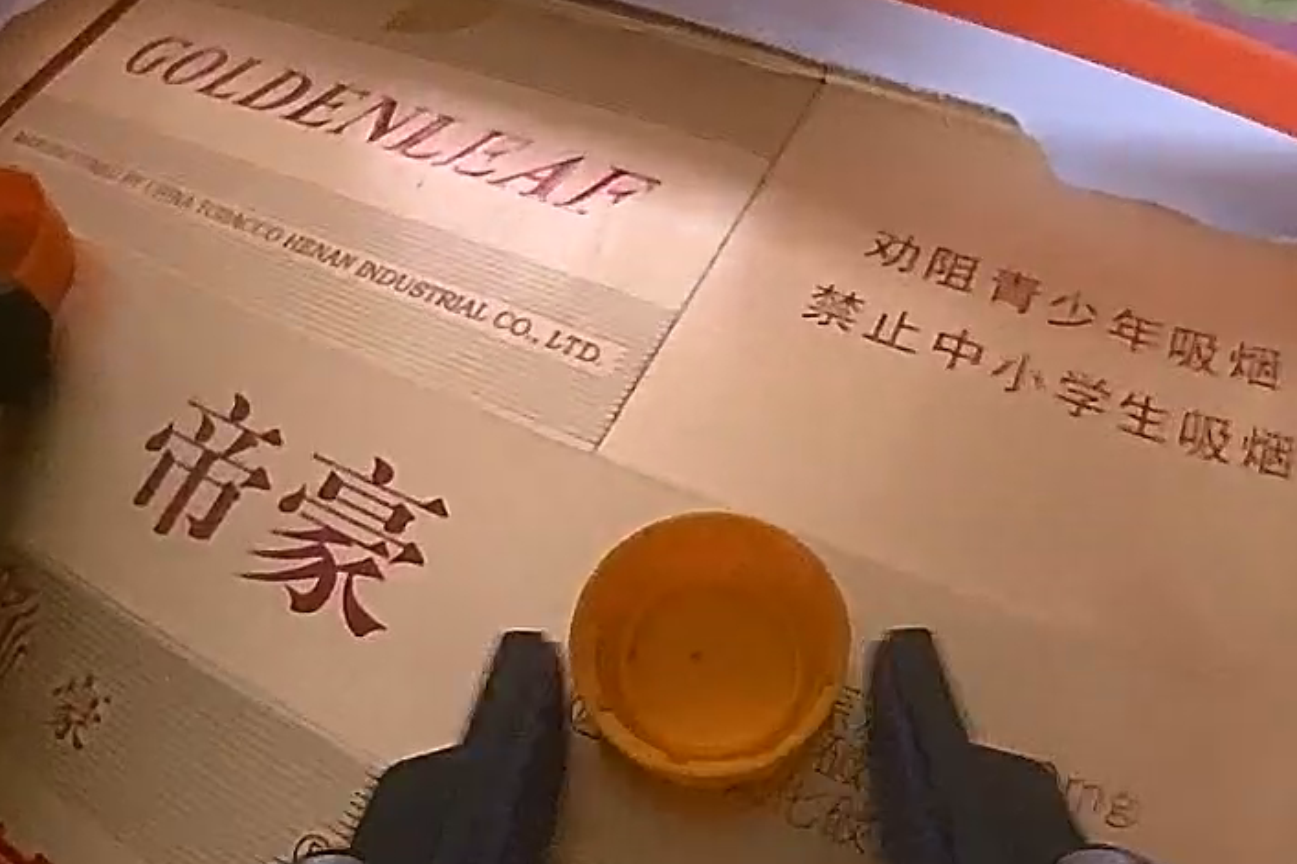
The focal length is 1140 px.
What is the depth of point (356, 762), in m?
0.12
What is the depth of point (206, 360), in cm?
15.3
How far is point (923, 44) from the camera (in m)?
0.18
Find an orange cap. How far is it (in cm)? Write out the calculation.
Location: (710, 635)
Edge pixels: (583, 587), (830, 704)
Apparent size = sqrt((830 - 583)^2 + (704 - 587)^2) = 273 px
Actual size: about 3.0 cm
Distance from the camera = focal length * actual size / apparent size = 1140 * 3.0 / 273 = 12.5 cm
